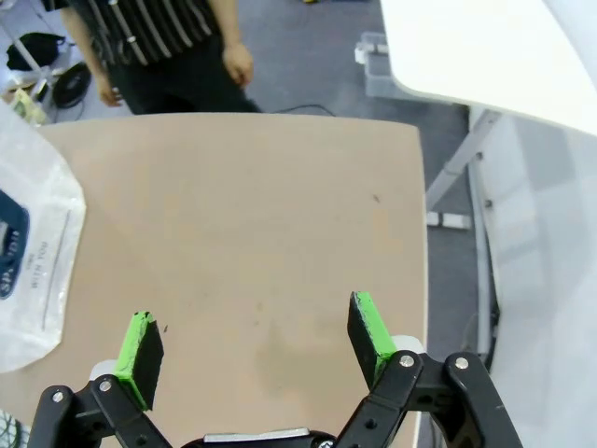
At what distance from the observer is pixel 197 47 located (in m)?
0.675

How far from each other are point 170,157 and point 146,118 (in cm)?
12.7

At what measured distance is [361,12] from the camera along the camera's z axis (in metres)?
1.965

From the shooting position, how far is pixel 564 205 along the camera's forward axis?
2.724ft

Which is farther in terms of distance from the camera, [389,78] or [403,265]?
[389,78]

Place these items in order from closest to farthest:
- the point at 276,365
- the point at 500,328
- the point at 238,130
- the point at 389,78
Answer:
the point at 276,365
the point at 238,130
the point at 500,328
the point at 389,78

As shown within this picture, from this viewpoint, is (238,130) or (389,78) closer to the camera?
(238,130)

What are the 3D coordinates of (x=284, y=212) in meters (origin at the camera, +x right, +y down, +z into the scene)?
(-0.022, -0.027, 0.506)

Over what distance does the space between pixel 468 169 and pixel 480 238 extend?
1.189 feet

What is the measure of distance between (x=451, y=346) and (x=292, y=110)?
4.467 ft

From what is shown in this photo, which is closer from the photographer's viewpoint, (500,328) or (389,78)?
(500,328)

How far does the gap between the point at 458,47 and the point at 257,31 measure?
1.756 m

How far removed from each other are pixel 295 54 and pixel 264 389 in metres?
1.899

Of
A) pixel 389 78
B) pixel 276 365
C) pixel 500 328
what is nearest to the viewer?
pixel 276 365

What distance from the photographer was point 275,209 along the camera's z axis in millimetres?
508

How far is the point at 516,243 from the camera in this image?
1.140 meters

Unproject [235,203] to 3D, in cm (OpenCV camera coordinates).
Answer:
(-9.9, -4.1, 51.8)

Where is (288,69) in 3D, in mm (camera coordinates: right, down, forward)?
(-59, -925, 1792)

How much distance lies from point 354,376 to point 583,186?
2.908 ft

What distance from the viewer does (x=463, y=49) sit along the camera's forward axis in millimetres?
584

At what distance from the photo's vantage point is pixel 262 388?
1.382 ft

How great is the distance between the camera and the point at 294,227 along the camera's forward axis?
49.6cm

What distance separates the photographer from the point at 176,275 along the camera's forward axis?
0.485m
